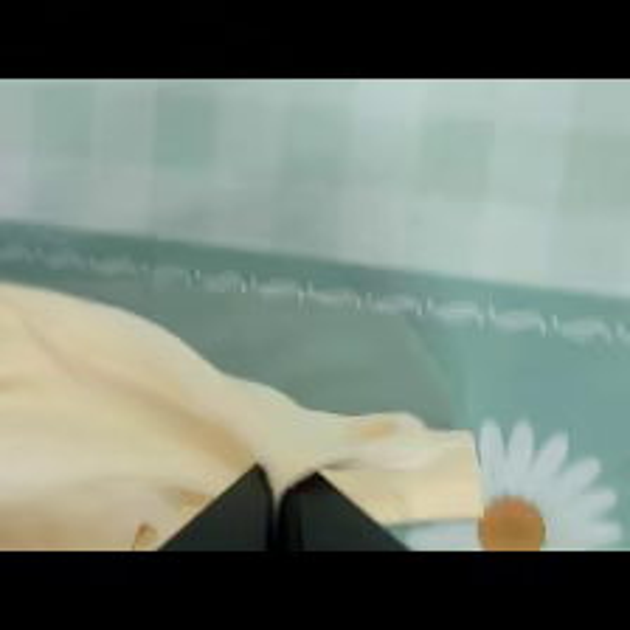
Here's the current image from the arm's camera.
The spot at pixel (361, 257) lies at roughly 388 mm from the camera.
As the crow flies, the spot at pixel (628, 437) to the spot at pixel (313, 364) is 187 mm.
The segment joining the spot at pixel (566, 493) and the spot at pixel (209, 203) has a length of 278 mm.
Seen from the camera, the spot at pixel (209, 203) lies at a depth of 398 mm.
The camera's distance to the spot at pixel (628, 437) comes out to 375 mm.
